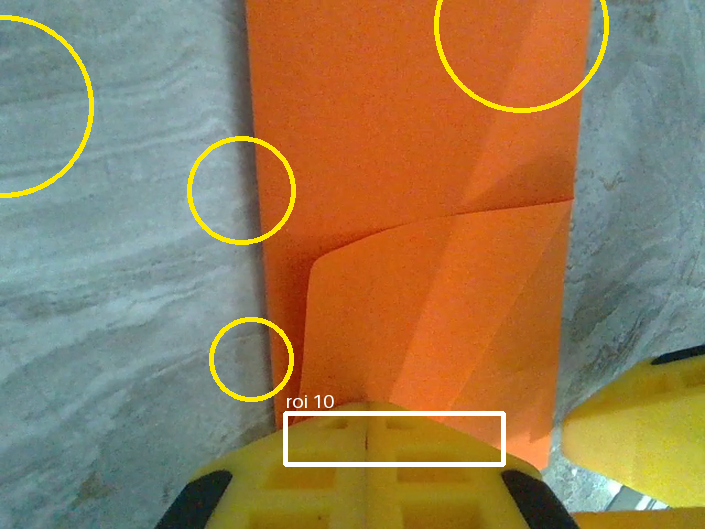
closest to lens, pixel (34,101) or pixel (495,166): pixel (34,101)
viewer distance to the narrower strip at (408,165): 86 mm
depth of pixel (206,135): 64 mm
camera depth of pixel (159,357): 67 mm
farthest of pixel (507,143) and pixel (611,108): pixel (611,108)
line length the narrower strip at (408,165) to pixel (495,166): 27 mm
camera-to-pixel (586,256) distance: 135 mm
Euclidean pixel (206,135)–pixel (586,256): 119 mm
